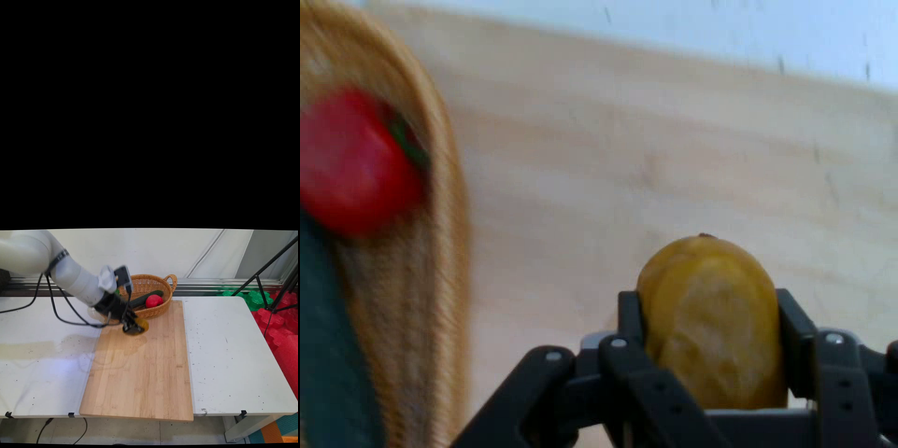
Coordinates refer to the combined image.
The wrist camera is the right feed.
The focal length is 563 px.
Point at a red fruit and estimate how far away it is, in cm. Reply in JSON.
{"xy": [352, 159], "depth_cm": 30.7}
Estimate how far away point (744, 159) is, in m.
0.343
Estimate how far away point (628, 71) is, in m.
0.376
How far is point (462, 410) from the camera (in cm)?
32.5
